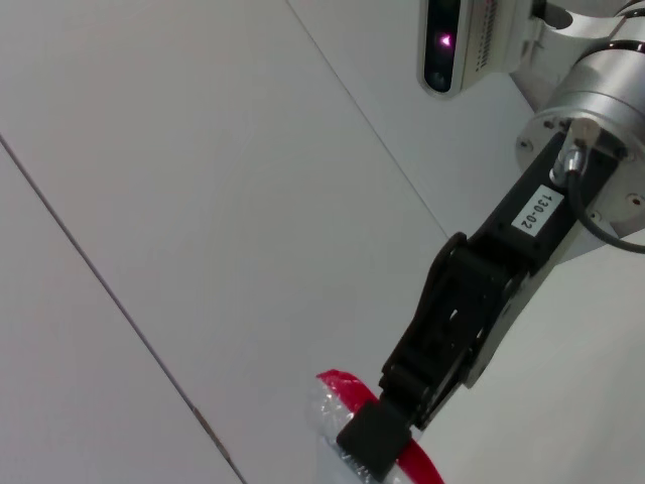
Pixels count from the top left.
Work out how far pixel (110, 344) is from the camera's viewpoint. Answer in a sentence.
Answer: The z-distance from the camera to pixel (110, 344) is 43 centimeters.
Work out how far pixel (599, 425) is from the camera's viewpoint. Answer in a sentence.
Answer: The z-distance from the camera to pixel (599, 425) is 55 centimeters.
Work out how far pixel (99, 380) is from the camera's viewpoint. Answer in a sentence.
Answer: The z-distance from the camera to pixel (99, 380) is 42 centimeters.
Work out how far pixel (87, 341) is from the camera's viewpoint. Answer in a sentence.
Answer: The z-distance from the camera to pixel (87, 341) is 42 centimeters.
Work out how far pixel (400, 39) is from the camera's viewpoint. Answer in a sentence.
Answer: The z-distance from the camera to pixel (400, 39) is 76 centimeters.
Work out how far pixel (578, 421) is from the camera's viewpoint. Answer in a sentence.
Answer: The z-distance from the camera to pixel (578, 421) is 55 centimeters.
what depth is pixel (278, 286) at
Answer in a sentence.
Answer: The depth at pixel (278, 286) is 52 centimeters.
